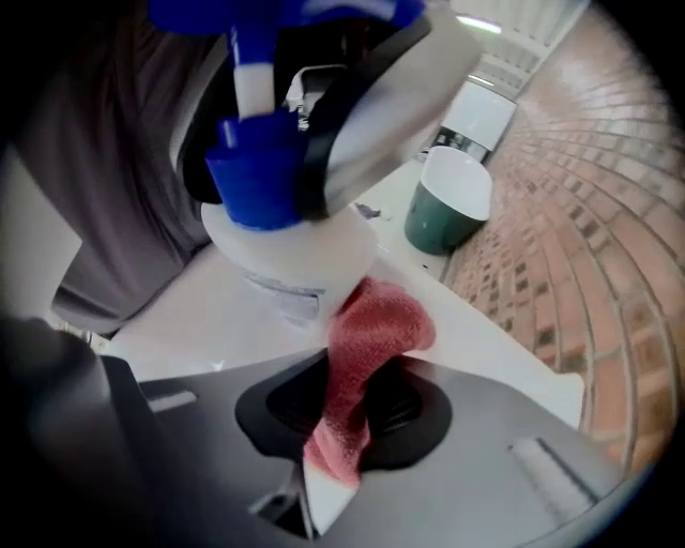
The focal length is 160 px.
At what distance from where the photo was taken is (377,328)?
0.078 metres

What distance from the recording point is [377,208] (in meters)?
1.570

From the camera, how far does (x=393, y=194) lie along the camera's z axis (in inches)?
66.20

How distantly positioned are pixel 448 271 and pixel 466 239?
0.312 m

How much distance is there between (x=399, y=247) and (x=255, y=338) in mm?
1359

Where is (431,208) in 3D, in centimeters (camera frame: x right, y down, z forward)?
(60.9, -43.8, 101.1)

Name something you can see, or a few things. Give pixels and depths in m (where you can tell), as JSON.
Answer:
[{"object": "white bottle", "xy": [287, 248]}, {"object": "red cloth", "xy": [368, 343], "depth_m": 0.074}]

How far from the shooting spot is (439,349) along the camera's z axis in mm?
138

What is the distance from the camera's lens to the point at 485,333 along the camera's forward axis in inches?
5.34

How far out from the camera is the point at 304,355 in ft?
0.292

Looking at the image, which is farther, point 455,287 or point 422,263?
point 422,263

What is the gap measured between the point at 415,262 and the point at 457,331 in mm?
1238

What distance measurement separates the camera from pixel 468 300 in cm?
61.2

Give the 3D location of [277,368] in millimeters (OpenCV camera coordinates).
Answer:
(-33, 49, 70)

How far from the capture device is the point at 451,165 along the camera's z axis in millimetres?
1222

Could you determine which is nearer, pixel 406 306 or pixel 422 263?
pixel 406 306

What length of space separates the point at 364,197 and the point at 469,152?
276.2 centimetres

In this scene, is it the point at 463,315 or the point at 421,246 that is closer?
the point at 463,315
